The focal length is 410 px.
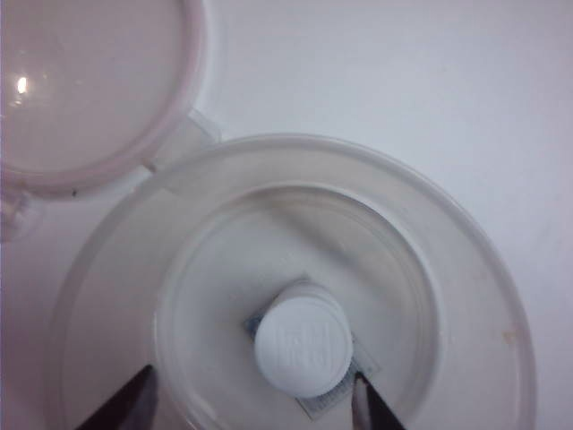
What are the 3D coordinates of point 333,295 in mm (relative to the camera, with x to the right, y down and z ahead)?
(21, 40, 202)

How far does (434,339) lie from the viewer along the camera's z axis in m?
0.197

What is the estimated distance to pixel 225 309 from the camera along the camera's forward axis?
20.6 centimetres

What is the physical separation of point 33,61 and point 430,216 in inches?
8.88

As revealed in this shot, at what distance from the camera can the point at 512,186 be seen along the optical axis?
7.85 inches

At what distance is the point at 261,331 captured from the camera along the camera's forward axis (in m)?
0.135

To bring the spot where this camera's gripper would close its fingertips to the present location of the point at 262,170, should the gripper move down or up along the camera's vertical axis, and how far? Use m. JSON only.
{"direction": "up", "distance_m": 0.059}

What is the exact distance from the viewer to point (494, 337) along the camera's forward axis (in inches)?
7.68

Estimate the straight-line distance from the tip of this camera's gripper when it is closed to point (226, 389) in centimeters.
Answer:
12.1

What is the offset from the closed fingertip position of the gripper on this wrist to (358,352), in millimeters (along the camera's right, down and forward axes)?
(42, 31, 103)

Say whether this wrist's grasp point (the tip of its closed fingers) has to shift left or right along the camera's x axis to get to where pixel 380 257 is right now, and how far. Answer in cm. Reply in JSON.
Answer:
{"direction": "right", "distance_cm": 5.3}

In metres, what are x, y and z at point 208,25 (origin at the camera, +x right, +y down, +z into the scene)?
(-0.044, -0.099, 0.216)

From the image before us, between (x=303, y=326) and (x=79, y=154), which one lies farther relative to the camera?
(x=79, y=154)

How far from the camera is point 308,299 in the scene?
13.5 centimetres

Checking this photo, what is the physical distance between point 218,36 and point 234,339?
0.158 metres

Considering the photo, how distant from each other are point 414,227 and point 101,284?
16.3 cm

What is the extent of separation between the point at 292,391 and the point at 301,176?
0.107 meters

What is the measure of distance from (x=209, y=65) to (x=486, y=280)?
0.177 metres

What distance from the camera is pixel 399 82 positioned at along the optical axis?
0.680 ft

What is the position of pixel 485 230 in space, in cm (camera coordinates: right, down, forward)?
(9.4, 0.8, 19.9)

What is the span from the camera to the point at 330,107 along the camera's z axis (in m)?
0.209

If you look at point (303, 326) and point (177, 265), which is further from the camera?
point (177, 265)

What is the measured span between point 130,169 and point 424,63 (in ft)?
0.527

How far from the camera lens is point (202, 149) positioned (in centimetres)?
21.3
